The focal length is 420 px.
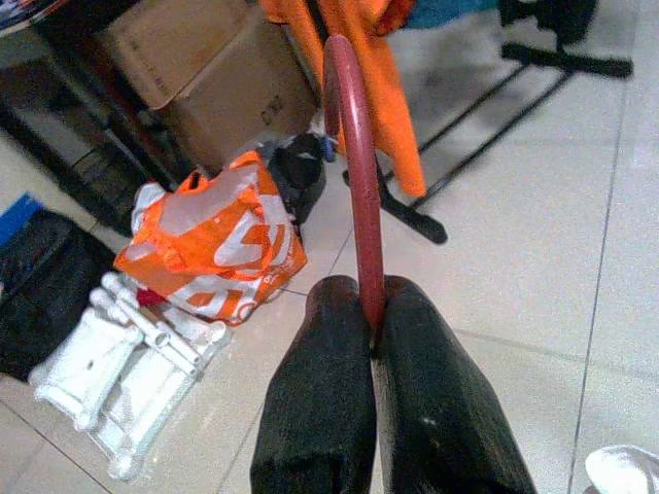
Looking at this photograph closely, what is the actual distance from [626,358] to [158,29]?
1.118 metres

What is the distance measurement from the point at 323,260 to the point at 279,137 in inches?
15.64

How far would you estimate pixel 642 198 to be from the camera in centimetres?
82.7

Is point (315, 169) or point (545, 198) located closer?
point (545, 198)

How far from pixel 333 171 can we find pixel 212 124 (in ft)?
1.186

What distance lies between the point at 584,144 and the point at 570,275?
0.355 metres

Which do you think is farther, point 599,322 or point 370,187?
point 599,322

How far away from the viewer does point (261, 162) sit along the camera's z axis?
0.844 meters

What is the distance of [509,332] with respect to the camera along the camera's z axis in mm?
766

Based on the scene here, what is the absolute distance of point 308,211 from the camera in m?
1.135

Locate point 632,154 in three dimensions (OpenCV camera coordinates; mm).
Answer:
(642, -197, 890)

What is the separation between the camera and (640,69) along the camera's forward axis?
102.9 centimetres

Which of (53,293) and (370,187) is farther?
(53,293)

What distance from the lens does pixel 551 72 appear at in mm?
1142

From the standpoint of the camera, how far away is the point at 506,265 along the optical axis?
0.846 metres

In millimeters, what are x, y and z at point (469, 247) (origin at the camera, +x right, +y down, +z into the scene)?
(292, 2, 901)

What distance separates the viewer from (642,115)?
37.00 inches
